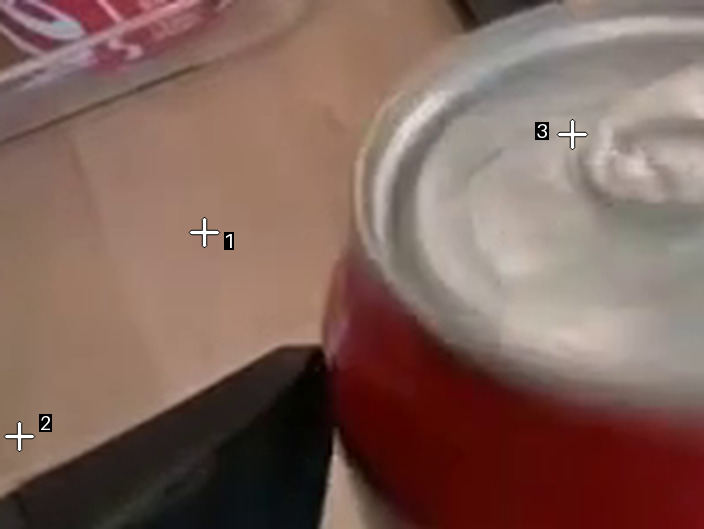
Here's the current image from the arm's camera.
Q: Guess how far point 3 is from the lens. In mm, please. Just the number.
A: 97
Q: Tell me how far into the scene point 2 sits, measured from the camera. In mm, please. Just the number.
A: 234
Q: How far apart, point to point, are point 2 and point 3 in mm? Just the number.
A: 164
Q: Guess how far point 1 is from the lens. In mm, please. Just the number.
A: 252
